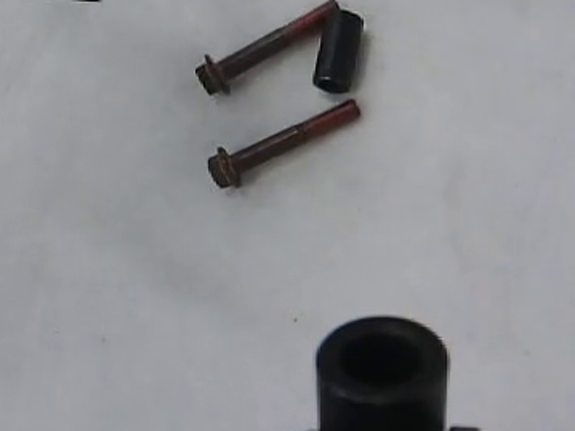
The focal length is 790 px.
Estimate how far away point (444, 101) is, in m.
0.359
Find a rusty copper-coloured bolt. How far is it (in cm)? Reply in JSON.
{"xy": [226, 165], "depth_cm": 36.2}
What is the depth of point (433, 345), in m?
0.107
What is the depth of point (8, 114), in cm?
40.6
